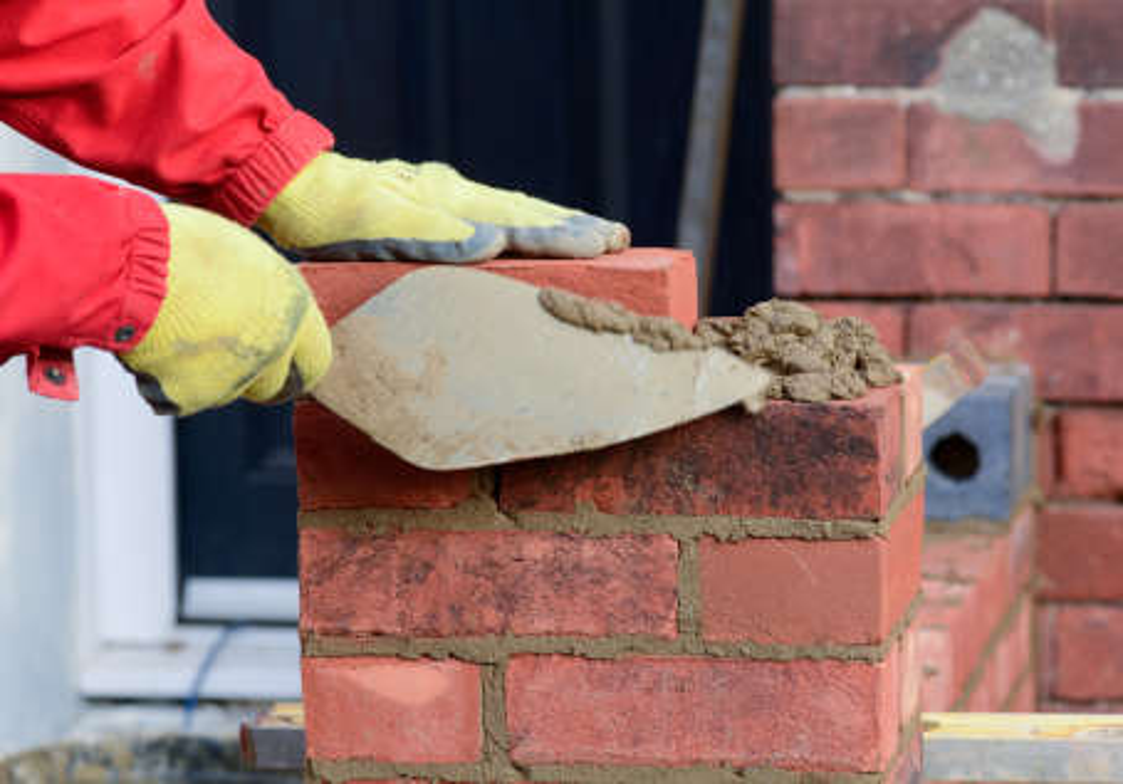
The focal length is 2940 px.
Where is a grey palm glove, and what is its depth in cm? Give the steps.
Pixel: (421, 218)
Opposite edges: (273, 204), (629, 238)
Apparent size = sqrt((629 - 273)^2 + (238 - 204)^2) = 358 px
Physical size: about 20.1 cm
Depth = focal length * physical size / apparent size = 2940 * 20.1 / 358 = 165.1 cm
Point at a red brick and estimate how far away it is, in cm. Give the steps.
Pixel: (733, 466)
Opposite edges: (500, 490), (916, 436)
Apparent size = sqrt((916 - 500)^2 + (490 - 436)^2) = 419 px
Physical size: about 22.7 cm
Depth = focal length * physical size / apparent size = 2940 * 22.7 / 419 = 159.3 cm
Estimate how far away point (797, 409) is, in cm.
158.4
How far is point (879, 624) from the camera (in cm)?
159.7
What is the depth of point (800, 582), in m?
1.60
